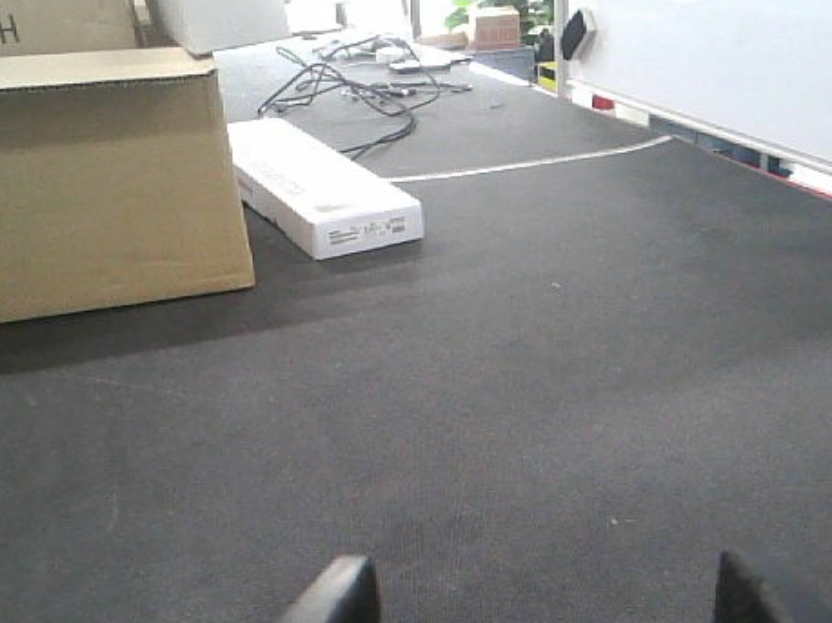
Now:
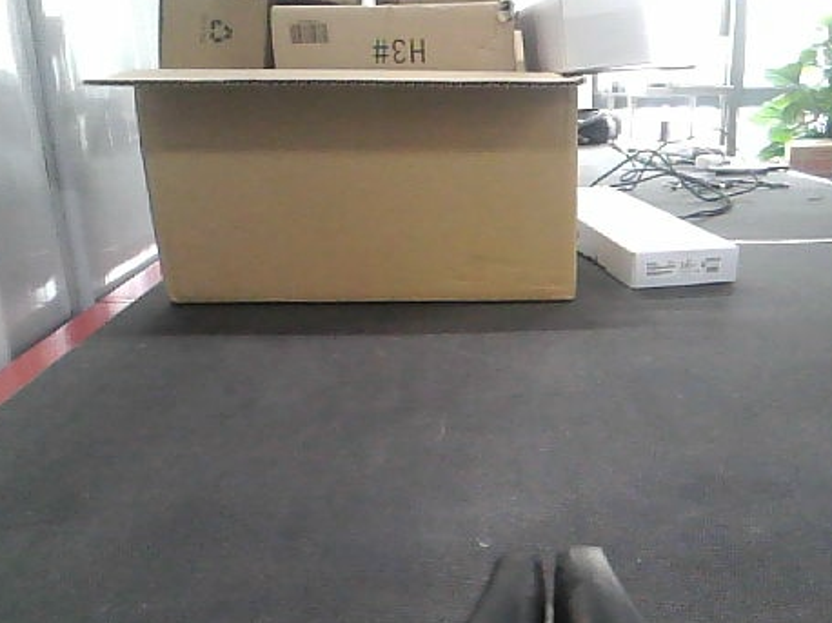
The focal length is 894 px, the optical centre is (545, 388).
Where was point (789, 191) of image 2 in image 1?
[471, 96]
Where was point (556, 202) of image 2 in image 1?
[214, 188]
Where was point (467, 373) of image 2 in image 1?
[138, 417]
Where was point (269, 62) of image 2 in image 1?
out of view
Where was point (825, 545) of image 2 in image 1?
[514, 593]
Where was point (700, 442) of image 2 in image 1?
[394, 477]
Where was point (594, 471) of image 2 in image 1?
[288, 541]
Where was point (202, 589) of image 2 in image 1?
out of view
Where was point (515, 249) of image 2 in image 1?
[174, 243]
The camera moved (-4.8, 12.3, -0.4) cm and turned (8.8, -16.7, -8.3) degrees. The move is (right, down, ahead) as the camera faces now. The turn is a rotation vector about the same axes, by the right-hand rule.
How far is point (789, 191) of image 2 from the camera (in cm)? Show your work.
Same point in image 1: (471, 96)
Lens distortion: small
With the camera's turn undone = (471, 96) rotated by (-8.8, 16.7, 8.3) degrees = (765, 248)
Disparity in y = 248 - 191 = 57 px
Pixels from centre = 248 - 388 = -140 px
Depth = (focal length * move down - pixels from centre * move ahead) / disparity = (894 * 12.3 - (-140) * (-0.4)) / 57 = (10996.2 - 56) / 57 = 10940.2 / 57 = 191.9 cm
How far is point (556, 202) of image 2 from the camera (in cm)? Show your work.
Same point in image 1: (214, 188)
Lens distortion: small
With the camera's turn undone = (214, 188) rotated by (-8.8, 16.7, 8.3) degrees = (512, 312)
Disparity in y = 312 - 202 = 110 px
Pixels from centre = 312 - 388 = -76 px
Depth = (focal length * move down - pixels from centre * move ahead) / disparity = (894 * 12.3 - (-76) * (-0.4)) / 110 = (10996.2 - 30.4) / 110 = 10965.8 / 110 = 99.7 cm
